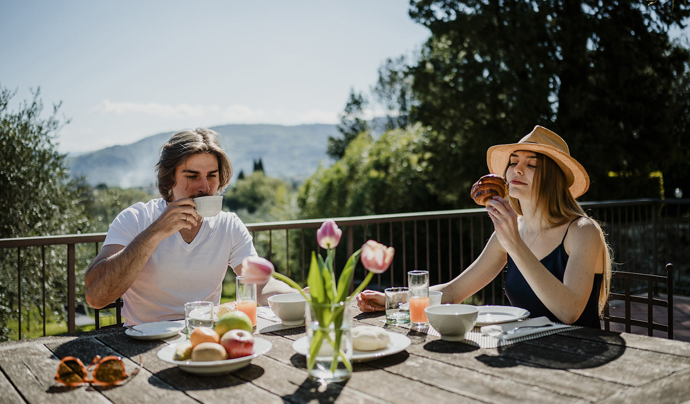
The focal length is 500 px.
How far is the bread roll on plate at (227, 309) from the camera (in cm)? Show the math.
Opposite edges: (215, 314), (236, 304)
Physical size ≈ 7.1 cm
Size in the image = √((236 − 215)² + (314 − 304)²) = 23 px
Distance = focal length × physical size ÷ size in the image = 500 × 7.1 ÷ 23 = 154.3 cm
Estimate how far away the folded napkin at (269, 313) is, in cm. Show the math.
Opposite edges: (257, 313), (280, 319)
Physical size ≈ 8.7 cm
Size in the image = √((280 − 257)² + (319 − 313)²) = 24 px
Distance = focal length × physical size ÷ size in the image = 500 × 8.7 ÷ 24 = 181.2 cm
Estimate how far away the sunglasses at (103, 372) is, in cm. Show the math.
Opposite edges: (57, 370), (139, 370)
Physical size ≈ 17.6 cm
Size in the image = 139 − 57 = 82 px
Distance = focal length × physical size ÷ size in the image = 500 × 17.6 ÷ 82 = 107.3 cm
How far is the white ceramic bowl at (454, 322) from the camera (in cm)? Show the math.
Opposite edges: (424, 311), (478, 311)
Physical size ≈ 14.3 cm
Size in the image = 478 − 424 = 54 px
Distance = focal length × physical size ÷ size in the image = 500 × 14.3 ÷ 54 = 132.4 cm
